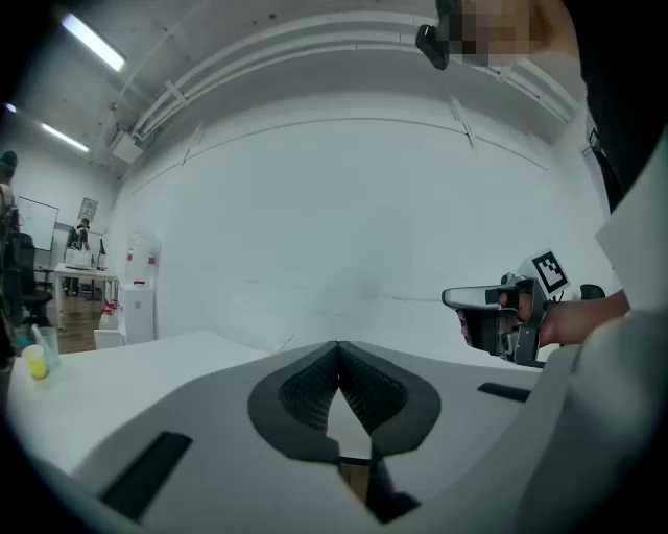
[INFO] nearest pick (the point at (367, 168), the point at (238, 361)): point at (238, 361)
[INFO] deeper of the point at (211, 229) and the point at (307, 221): point at (211, 229)
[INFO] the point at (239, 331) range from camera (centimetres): 76
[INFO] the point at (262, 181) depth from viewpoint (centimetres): 83
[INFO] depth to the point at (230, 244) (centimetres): 83
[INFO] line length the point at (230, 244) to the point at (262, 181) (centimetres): 42
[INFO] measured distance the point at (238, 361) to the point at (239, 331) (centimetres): 27
